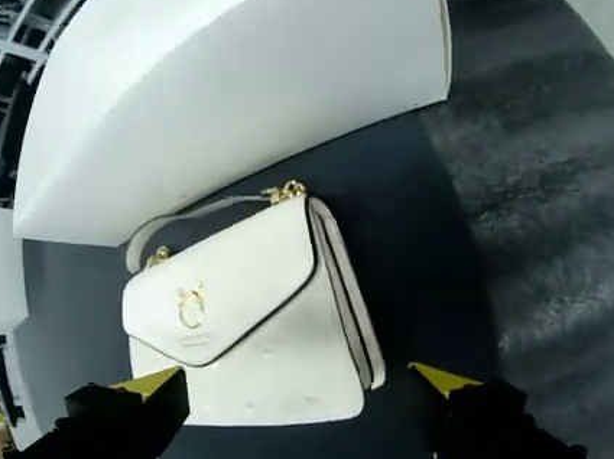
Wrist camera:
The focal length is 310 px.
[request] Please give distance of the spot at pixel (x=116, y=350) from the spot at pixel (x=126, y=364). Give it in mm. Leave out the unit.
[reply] 27
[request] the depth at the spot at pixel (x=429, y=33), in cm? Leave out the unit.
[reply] 13.4
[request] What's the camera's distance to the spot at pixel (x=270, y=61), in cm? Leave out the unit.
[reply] 14.3
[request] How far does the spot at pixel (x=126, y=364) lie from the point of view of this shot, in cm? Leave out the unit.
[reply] 31.0
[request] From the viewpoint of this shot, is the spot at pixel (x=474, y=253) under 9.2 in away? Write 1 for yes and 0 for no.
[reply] 1
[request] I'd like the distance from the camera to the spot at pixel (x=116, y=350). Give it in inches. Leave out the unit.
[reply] 12.6
